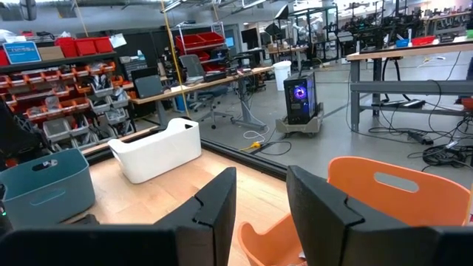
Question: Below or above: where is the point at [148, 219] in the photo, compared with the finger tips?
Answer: below

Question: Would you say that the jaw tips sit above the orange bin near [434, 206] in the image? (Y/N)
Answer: Y

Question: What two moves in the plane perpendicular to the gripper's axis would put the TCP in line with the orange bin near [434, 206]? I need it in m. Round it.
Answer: right 0.20, then down 0.10

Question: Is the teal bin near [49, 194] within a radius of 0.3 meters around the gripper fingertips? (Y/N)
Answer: N

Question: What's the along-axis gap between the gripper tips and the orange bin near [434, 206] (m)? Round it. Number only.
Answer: 0.11

